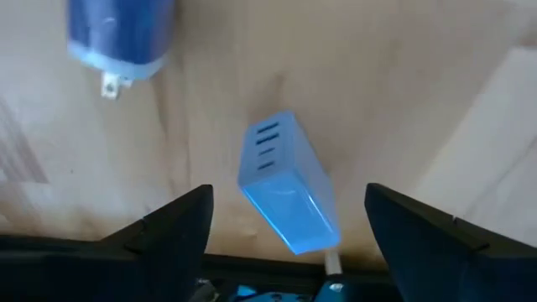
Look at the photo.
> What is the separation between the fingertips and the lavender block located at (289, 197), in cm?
About 0.2 cm from the lavender block located at (289, 197).
